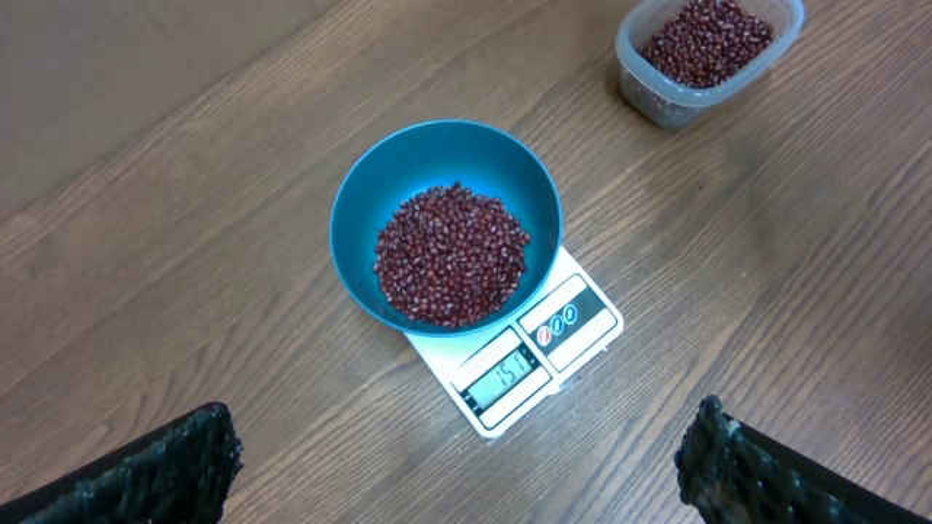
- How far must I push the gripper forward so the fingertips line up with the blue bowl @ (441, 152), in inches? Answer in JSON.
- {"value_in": 12.6}
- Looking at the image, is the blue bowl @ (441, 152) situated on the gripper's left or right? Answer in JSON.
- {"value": "left"}
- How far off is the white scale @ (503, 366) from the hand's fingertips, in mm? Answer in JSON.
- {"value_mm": 298}
